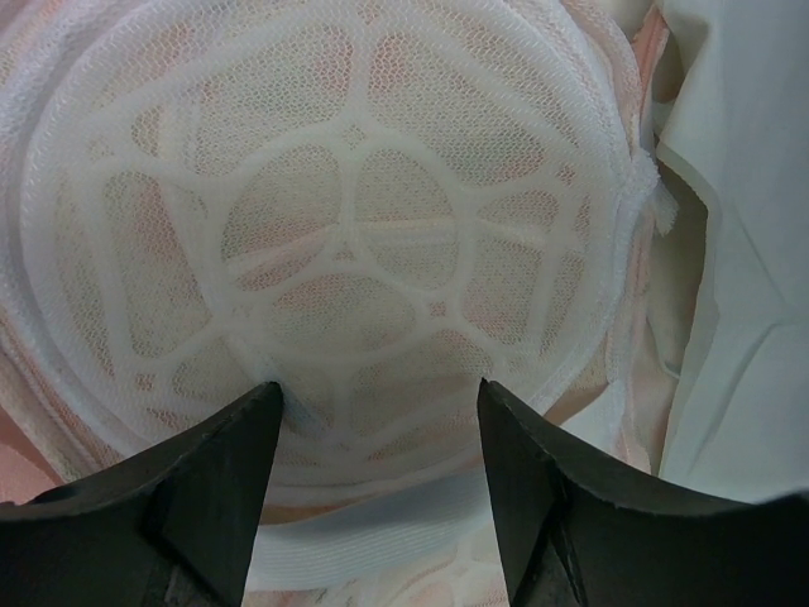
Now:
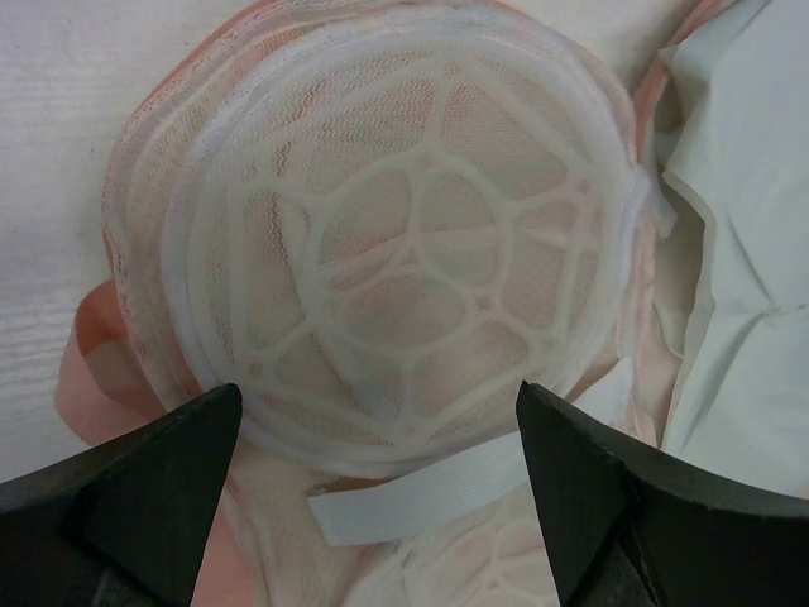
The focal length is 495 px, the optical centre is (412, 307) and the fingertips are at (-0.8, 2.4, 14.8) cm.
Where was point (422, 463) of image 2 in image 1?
[360, 491]
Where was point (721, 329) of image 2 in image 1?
[727, 342]
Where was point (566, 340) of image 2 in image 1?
[542, 357]
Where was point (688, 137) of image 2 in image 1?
[685, 100]
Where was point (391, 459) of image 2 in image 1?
[318, 482]
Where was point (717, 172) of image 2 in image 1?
[722, 148]
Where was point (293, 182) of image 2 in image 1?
[172, 159]
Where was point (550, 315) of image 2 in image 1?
[522, 327]
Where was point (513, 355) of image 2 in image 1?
[474, 372]
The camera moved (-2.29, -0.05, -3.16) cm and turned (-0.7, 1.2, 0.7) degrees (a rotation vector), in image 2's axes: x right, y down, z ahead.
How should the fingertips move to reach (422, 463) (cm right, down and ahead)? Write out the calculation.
Match in image 1: (360, 491)
Lens distortion: small
Without the rotation = (360, 491) rotated by (0.7, -1.2, -0.7) degrees = (352, 485)
Parallax in x = 352 − 422 = -70 px
Pixels from centre = 352 − 412 = -60 px
Depth = (focal length × move right − pixels from centre × move ahead) / parallax = (495 × (-2.29) − (-60) × (-3.16)) / (-70) = (-1133.55 − 189.6) / (-70) = -1323.15 / (-70) = 18.9 cm
Right of the camera = (x − centre x) × depth / focal length = (422 − 412) × 18.9 / 495 = 0.4 cm
Down from the camera = (y − centre y) × depth / focal length = (463 − 307) × 18.9 / 495 = 6.0 cm
From the fingertips = (right, down, depth) − fingertips = (0.4, 6.0, 18.9) − (-0.8, 2.4, 14.8) = (1.2, 3.6, 4.1) cm
Between the fingers? no
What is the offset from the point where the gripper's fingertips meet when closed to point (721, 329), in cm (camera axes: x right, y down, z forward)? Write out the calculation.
Match in image 1: (727, 342)
Lens distortion: small
Without the rotation = (727, 342) rotated by (0.7, -1.2, -0.7) degrees = (713, 332)
Parallax in x = 713 − 721 = -8 px, too small to triangulate
Depth ≈ 21.9 cm
Right of the camera = (x − centre x) × depth / focal length = (721 − 412) × 21.9 / 495 = 13.7 cm
Down from the camera = (y − centre y) × depth / focal length = (329 − 307) × 21.9 / 495 = 1.0 cm
From the fingertips = (right, down, depth) − fingertips = (13.7, 1.0, 21.9) − (-0.8, 2.4, 14.8) = (14.5, -1.4, 7.1) cm
Between the fingers? no
